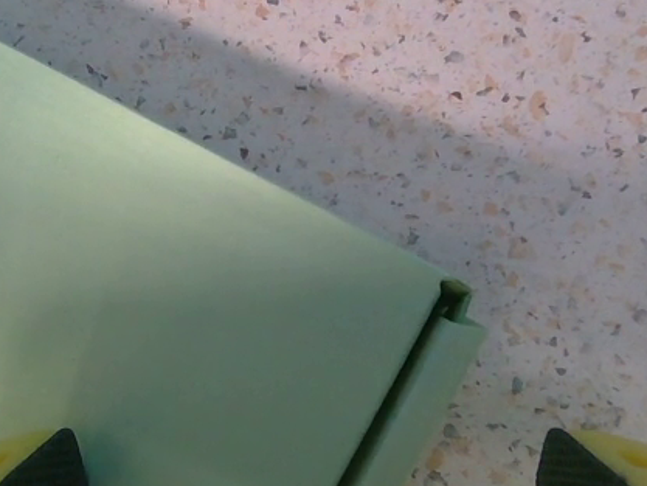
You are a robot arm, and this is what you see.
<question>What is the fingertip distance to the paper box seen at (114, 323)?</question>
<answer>about 3.8 cm</answer>
